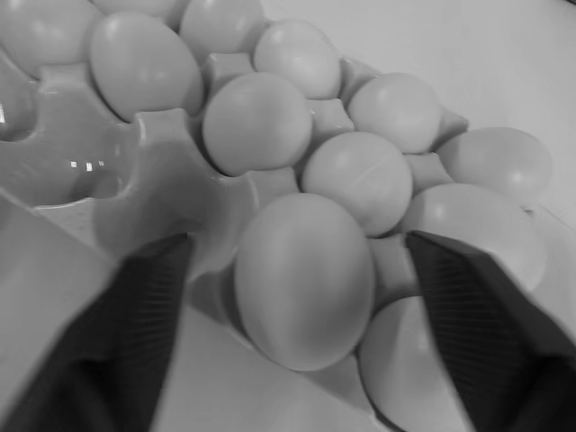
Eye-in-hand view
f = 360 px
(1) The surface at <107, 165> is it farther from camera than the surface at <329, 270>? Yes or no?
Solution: Yes.
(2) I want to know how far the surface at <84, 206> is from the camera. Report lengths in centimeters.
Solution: 10.9cm.
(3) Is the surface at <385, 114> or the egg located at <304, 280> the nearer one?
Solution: The egg located at <304, 280>.
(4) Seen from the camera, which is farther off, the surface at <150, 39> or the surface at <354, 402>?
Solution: The surface at <150, 39>.
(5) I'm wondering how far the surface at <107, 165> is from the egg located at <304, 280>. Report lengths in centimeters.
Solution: 9.5cm.
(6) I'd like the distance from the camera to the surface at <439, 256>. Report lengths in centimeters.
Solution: 8.2cm.
